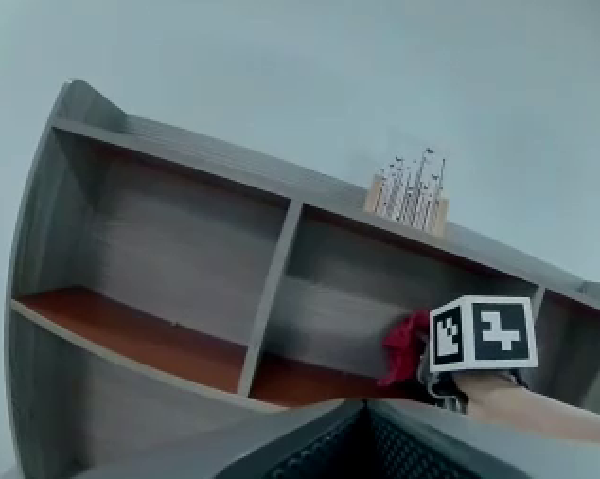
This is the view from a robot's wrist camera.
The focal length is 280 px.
The surface at (x=235, y=212) is at a depth of 40.3 cm.
The marker cube seen at (x=491, y=334) is at a depth of 19.7 cm.
The surface at (x=371, y=55) is at a depth of 41.0 cm.
The surface at (x=313, y=396) is at a depth of 30.8 cm.
The surface at (x=150, y=353) is at a depth of 30.5 cm.
The surface at (x=474, y=88) is at a depth of 40.6 cm.
The actual distance between the marker cube seen at (x=491, y=334) and the surface at (x=313, y=396) is close to 21.2 cm.
